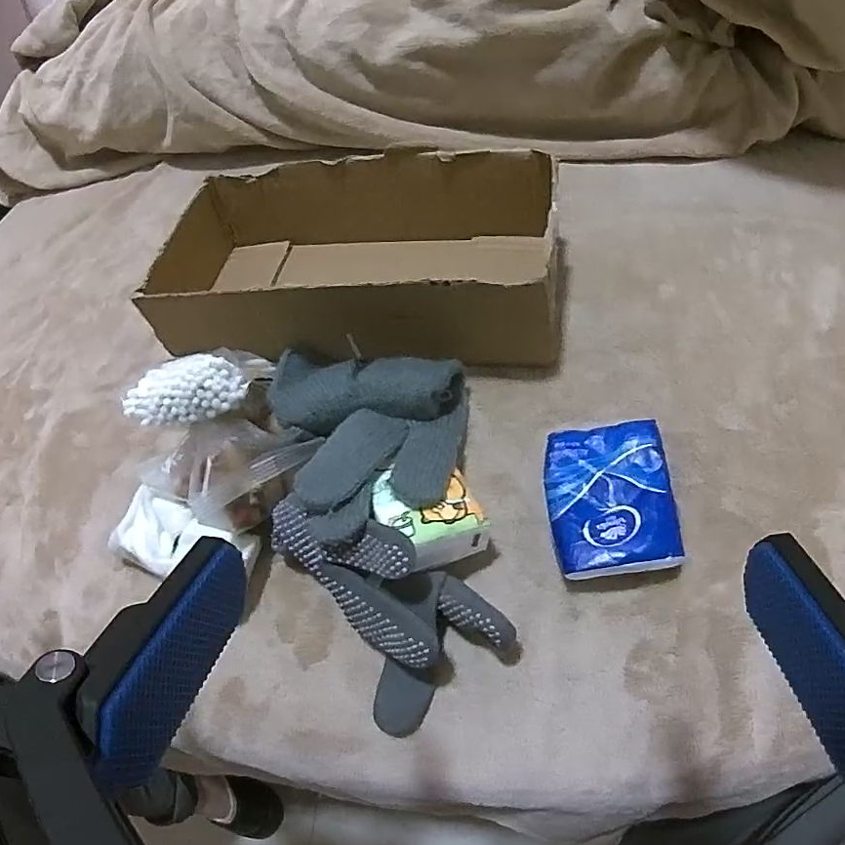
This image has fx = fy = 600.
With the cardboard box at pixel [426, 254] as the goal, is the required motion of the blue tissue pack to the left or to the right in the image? left
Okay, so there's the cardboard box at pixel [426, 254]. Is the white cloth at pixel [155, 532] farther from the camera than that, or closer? closer
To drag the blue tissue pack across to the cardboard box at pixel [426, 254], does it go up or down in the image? up
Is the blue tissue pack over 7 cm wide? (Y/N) N
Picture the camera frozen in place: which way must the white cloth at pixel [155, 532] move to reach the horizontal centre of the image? right
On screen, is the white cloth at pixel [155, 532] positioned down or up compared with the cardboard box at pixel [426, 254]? down
